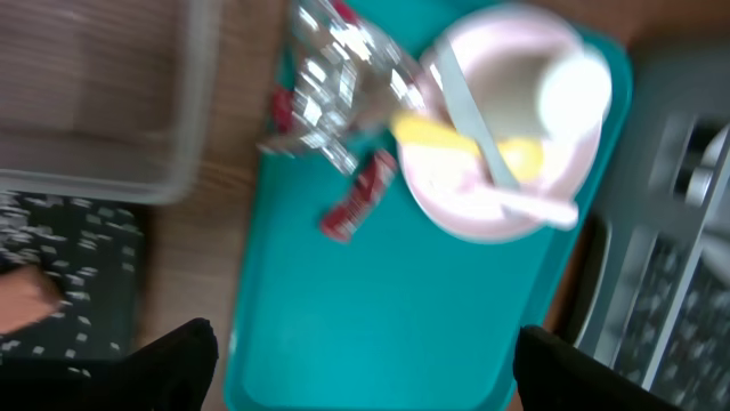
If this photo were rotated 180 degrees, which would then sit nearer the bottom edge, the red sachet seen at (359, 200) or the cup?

the cup

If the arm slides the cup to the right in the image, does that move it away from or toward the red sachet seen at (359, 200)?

away from

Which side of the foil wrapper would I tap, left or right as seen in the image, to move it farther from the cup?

right

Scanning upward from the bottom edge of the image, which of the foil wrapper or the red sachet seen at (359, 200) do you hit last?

the foil wrapper

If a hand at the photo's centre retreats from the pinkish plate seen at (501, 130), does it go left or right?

left

